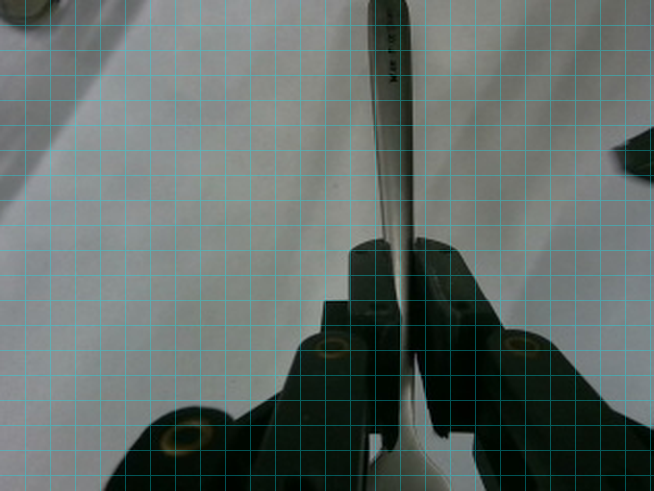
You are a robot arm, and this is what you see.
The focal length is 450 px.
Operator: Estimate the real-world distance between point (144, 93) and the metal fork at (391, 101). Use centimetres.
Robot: 9.5cm
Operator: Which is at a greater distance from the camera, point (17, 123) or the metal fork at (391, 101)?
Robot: point (17, 123)
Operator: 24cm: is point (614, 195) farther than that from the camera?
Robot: no
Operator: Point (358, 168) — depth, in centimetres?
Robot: 15.5cm
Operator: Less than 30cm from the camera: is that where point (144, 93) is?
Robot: yes
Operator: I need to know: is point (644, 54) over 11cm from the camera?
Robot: yes
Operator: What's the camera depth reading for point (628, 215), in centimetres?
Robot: 15.5cm
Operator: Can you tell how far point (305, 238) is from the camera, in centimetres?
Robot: 15.3cm
